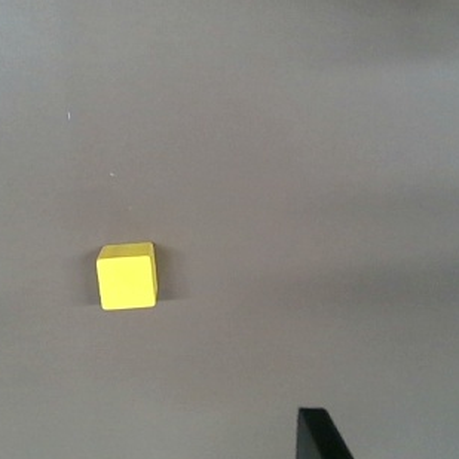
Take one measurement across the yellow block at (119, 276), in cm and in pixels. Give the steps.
True span ≈ 5.6 cm
Opposite edges: (96, 279), (158, 273)
Apparent span = sqrt((158 - 96)^2 + (279 - 273)^2) = 62 px
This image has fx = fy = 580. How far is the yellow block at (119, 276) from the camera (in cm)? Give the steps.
Distance from the camera = focal length * true span / apparent span = 580 * 5.6 / 62 = 52.4 cm
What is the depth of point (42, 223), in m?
0.557
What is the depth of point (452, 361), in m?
0.579
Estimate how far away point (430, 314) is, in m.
0.568
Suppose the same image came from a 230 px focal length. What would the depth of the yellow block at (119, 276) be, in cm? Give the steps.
Distance from the camera = focal length * true span / apparent span = 230 * 5.6 / 62 = 20.8 cm
